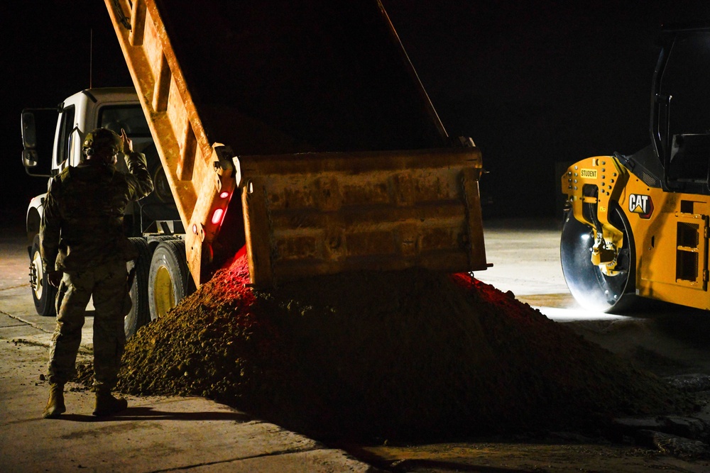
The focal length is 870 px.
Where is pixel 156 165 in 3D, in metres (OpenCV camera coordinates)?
(-1.90, -0.68, 8.30)

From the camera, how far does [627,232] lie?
845 centimetres

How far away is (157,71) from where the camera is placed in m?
7.09

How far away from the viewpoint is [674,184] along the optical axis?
7801 millimetres

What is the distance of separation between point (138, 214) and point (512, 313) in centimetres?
405

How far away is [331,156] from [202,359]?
167cm

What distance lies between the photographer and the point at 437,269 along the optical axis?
639 cm

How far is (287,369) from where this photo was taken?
5.48 m

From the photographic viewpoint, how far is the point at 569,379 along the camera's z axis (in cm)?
561

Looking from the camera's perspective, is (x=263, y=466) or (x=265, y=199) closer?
(x=263, y=466)

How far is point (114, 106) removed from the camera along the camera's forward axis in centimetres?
867

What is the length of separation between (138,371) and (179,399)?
558 millimetres

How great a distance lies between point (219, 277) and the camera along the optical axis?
6.29m

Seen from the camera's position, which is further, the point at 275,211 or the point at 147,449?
the point at 275,211

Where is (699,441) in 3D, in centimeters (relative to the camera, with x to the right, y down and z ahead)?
(195, 116, 490)

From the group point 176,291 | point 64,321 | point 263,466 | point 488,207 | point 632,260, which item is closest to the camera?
point 263,466

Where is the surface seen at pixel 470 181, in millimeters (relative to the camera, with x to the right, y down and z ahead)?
(857, -411, 6434)

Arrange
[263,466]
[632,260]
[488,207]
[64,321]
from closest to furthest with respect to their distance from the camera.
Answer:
[263,466] < [64,321] < [632,260] < [488,207]

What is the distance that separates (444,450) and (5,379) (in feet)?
10.9

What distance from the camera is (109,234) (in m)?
5.29

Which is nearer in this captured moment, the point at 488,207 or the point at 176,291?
the point at 176,291

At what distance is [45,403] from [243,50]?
3.61m

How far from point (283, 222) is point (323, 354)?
1006 millimetres
